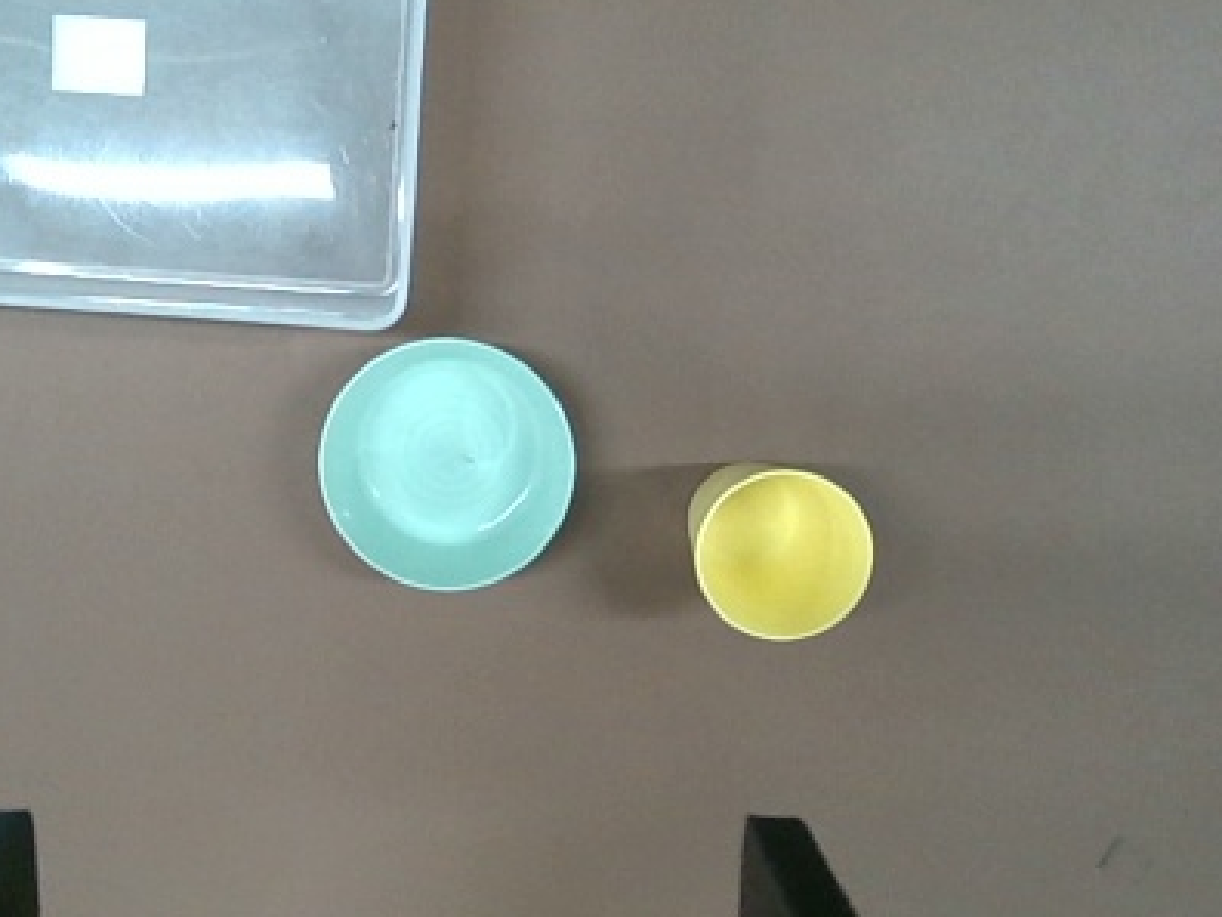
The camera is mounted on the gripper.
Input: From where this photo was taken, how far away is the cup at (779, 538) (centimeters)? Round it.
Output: 56
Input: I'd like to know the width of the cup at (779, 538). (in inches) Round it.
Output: 3
